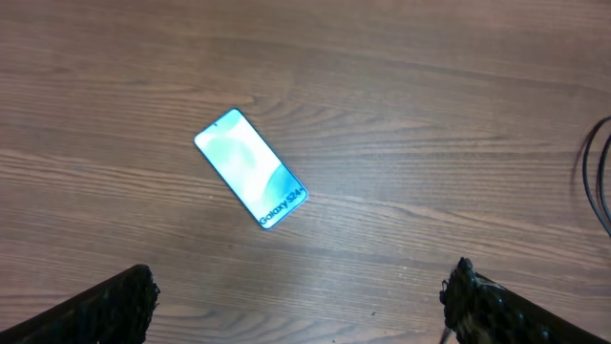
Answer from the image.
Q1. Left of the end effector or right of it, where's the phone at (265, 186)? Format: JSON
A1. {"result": "left"}

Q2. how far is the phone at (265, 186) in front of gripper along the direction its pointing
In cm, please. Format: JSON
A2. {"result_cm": 28.5}

